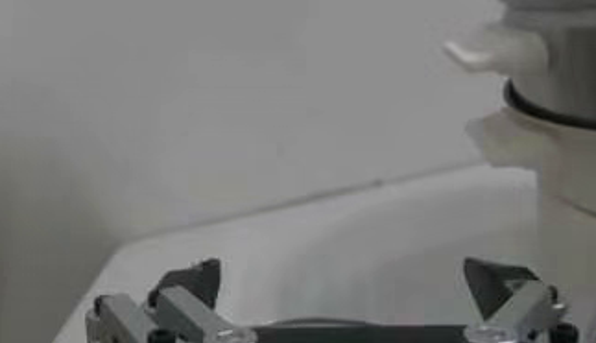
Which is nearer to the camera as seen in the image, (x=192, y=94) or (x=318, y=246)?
(x=318, y=246)

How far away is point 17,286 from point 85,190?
0.162m

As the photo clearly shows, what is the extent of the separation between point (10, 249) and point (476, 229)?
0.558 m

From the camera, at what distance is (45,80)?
686mm

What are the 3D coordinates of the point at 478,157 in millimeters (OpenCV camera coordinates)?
(212, -17, 707)

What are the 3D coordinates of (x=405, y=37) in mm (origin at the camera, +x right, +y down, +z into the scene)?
(119, -149, 664)

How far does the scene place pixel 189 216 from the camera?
741 mm

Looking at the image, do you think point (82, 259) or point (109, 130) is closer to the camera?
point (109, 130)

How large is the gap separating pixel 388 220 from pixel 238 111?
0.694 feet

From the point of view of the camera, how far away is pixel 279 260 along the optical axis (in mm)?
600

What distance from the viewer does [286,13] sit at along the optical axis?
0.658m

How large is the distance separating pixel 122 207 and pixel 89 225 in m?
0.049

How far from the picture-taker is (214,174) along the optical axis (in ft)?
2.368

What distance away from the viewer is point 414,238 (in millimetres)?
577

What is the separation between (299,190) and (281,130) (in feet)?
0.255

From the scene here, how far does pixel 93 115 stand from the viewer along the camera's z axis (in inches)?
27.56

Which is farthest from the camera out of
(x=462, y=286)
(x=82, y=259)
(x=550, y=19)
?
(x=82, y=259)

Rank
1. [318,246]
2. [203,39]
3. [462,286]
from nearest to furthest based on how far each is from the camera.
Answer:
[462,286], [318,246], [203,39]

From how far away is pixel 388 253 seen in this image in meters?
0.562

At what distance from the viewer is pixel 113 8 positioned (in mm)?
658

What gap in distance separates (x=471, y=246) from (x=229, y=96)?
1.036 feet

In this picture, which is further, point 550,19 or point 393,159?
point 393,159

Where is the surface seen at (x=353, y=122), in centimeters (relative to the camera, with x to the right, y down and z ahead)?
(6.4, -5.7, 69.8)
